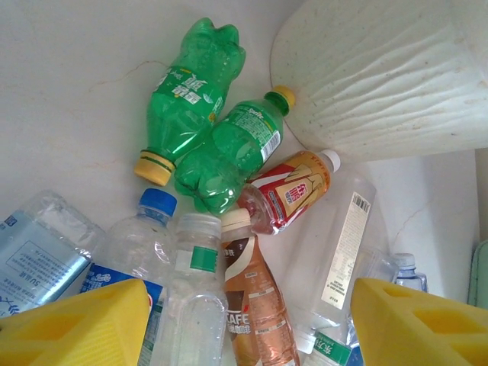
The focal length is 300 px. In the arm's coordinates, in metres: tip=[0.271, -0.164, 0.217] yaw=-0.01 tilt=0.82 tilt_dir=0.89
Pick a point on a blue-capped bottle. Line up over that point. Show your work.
Blue-capped bottle: pixel (139, 251)
Spot straight below the gripper: (136, 259)
Gap right in the image ≈ 0.003 m
Gap up in the image ≈ 0.005 m
Image right, in the arm's axes = (cos(yaw), sin(yaw)) = (cos(-0.01), sin(-0.01)) = (1.000, -0.010)
Image up, in the arm's axes = (-sin(yaw), cos(yaw)) = (0.010, 1.000)
Move = gap right * image right + gap up * image up = 0.003 * (1.000, -0.010) + 0.005 * (0.010, 1.000) = (0.003, 0.005) m
Target = tip + move = (0.271, -0.164) + (0.003, 0.005) = (0.274, -0.159) m
Length of the move = sqrt(0.003^2 + 0.005^2) = 0.006 m
Lined up to begin with (within 0.02 m)? 0.006 < 0.02, so yes
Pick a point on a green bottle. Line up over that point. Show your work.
Green bottle: pixel (188, 97)
Spot straight below the gripper: (136, 259)
Gap right in the image ≈ 0.034 m
Gap up in the image ≈ 0.129 m
Image right, in the arm's axes = (cos(yaw), sin(yaw)) = (cos(-0.01), sin(-0.01)) = (1.000, -0.010)
Image up, in the arm's axes = (-sin(yaw), cos(yaw)) = (0.010, 1.000)
Move = gap right * image right + gap up * image up = 0.034 * (1.000, -0.010) + 0.129 * (0.010, 1.000) = (0.035, 0.129) m
Target = tip + move = (0.271, -0.164) + (0.035, 0.129) = (0.306, -0.035) m
Length of the move = sqrt(0.035^2 + 0.129^2) = 0.134 m
Lined up to begin with (within 0.02 m)? 0.134 >= 0.02, so no
